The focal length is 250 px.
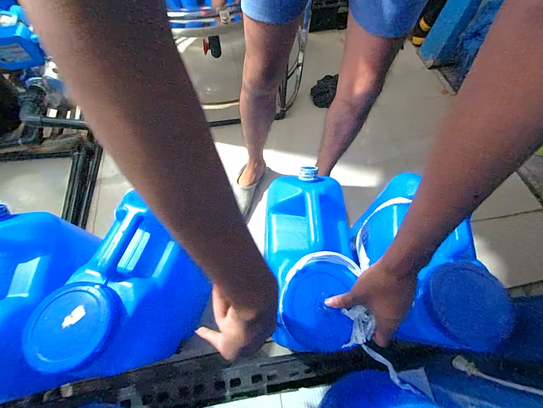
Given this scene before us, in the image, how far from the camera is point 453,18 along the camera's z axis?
0.94 metres

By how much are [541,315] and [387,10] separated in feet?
1.85

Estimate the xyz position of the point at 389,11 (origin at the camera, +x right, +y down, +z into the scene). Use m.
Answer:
(0.191, -0.311, 0.395)

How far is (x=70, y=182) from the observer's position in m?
0.86

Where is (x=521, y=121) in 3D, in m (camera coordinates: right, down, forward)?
(0.189, -0.063, 0.188)

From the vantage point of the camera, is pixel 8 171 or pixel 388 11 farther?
pixel 8 171

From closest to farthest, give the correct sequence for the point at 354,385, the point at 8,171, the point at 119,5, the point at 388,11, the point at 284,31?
1. the point at 119,5
2. the point at 388,11
3. the point at 284,31
4. the point at 354,385
5. the point at 8,171

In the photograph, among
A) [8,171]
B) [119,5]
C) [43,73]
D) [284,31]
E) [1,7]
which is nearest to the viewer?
[119,5]

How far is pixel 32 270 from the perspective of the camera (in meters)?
0.45

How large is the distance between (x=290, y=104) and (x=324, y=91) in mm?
159

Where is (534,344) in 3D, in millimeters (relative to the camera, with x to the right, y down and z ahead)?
(412, 220, 394)

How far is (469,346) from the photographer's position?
35.2 cm

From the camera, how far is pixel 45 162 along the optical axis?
1.15 meters

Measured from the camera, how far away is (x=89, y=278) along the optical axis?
1.347 ft

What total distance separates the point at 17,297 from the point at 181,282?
0.27 meters

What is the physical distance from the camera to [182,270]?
1.645ft

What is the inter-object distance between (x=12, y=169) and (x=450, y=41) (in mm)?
1889

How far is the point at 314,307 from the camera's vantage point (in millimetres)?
370

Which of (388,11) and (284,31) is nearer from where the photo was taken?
(388,11)

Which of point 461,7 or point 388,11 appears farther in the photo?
point 461,7

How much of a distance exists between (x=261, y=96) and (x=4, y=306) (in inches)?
23.48

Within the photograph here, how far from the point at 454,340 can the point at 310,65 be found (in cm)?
138.4

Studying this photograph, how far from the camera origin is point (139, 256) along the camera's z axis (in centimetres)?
46.2
